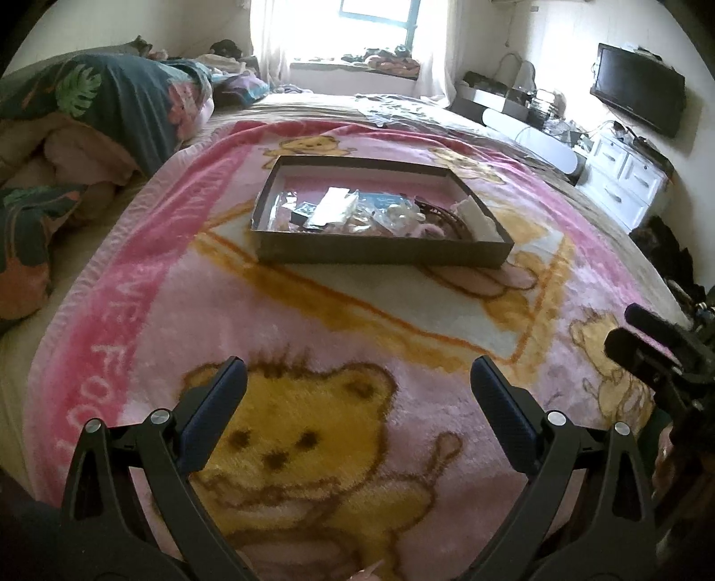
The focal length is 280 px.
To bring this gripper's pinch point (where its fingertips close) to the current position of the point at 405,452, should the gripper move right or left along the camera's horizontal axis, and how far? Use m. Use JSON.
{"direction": "right", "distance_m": 0.030}

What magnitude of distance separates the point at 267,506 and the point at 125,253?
12.99 inches

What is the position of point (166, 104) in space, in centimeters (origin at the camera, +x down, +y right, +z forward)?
(-33.4, -35.3, 33.5)

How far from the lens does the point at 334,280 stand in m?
0.262

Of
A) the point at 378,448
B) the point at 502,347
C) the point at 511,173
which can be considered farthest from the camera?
the point at 511,173

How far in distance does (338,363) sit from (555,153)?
6.574 feet

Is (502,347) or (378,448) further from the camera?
(502,347)

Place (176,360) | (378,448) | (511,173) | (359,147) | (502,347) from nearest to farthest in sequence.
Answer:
(378,448) → (176,360) → (502,347) → (359,147) → (511,173)

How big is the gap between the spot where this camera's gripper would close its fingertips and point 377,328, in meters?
0.095

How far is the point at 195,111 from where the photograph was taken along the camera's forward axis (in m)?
0.415

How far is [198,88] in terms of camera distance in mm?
414

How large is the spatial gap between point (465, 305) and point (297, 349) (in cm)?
16.5

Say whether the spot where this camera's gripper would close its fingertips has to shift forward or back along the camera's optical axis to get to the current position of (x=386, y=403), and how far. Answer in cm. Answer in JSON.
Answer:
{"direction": "forward", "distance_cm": 4.2}

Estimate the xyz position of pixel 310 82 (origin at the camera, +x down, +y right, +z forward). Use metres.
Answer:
(-1.999, -0.460, 2.158)

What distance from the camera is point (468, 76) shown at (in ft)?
7.044

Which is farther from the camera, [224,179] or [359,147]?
[359,147]

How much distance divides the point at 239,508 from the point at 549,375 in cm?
26.6

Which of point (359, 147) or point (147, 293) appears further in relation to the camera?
point (359, 147)

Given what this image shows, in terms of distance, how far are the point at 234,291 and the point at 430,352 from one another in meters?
0.180

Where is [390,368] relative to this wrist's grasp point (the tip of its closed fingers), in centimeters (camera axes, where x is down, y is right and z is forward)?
(2.7, 2.5, 6.5)

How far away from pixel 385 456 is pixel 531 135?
2.209 meters

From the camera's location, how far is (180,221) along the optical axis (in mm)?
316

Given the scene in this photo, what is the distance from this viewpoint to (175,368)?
0.562 ft

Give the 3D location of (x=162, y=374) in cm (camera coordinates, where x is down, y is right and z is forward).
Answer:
(6.9, -15.0, 16.6)

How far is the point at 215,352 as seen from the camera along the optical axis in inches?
7.34

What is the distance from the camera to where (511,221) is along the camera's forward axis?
41.7cm

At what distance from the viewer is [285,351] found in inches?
7.76
